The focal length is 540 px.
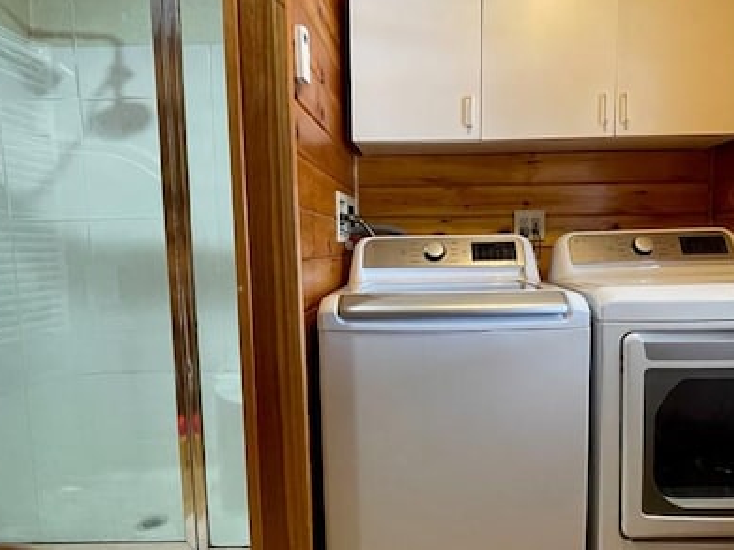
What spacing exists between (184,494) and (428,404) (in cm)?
86

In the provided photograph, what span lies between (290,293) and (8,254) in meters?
1.29

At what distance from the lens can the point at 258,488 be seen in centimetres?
131

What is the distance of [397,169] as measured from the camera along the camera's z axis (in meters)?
2.13

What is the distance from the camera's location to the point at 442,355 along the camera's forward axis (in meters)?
1.28

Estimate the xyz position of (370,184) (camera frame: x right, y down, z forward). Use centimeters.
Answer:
(3, -35, 216)

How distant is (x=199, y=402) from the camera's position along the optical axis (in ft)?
5.65

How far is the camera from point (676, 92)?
1.72 metres

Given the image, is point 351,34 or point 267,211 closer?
point 267,211

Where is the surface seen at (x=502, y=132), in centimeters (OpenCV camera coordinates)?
(47, -48, 182)

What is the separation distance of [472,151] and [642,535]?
1.40m

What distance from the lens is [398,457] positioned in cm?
131

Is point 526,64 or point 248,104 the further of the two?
point 526,64

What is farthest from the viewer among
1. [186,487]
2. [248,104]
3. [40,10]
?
[40,10]

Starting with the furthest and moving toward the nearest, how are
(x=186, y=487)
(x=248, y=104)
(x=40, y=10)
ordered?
(x=40, y=10) → (x=186, y=487) → (x=248, y=104)

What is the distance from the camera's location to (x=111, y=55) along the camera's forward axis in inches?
78.6

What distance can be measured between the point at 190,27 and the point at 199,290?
2.62 feet

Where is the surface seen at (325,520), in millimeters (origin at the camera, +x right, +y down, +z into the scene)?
(-98, 619, 1353)

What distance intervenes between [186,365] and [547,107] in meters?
1.43

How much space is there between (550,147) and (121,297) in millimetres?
1684

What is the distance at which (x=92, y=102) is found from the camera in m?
2.05

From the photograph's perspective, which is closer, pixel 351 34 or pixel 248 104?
pixel 248 104

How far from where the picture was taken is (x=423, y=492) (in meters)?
1.30
